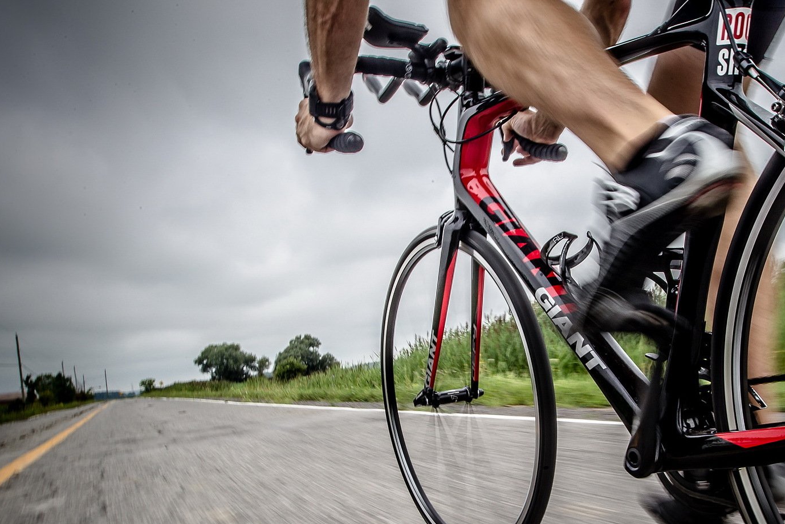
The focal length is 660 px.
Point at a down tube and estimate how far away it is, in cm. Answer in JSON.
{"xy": [534, 264], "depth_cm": 104.6}
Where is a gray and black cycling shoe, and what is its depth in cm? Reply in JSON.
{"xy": [657, 217], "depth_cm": 75.1}
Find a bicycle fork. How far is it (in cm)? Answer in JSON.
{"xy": [440, 314], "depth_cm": 143.6}
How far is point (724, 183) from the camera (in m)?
0.729
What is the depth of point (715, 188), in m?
0.732
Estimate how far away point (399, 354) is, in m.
1.538
